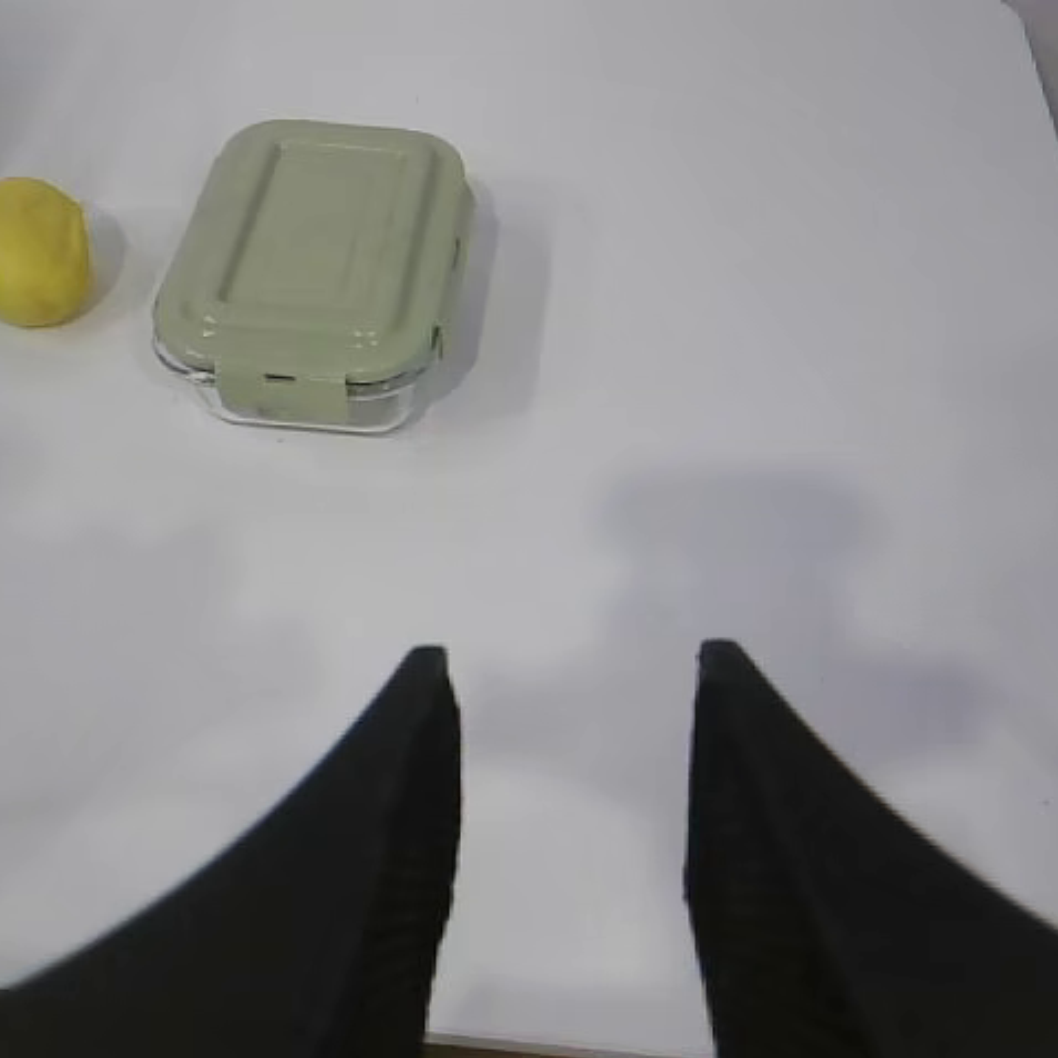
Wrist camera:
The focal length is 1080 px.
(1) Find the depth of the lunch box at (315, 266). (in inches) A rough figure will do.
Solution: about 16 in
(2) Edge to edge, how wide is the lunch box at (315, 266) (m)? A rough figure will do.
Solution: about 0.11 m
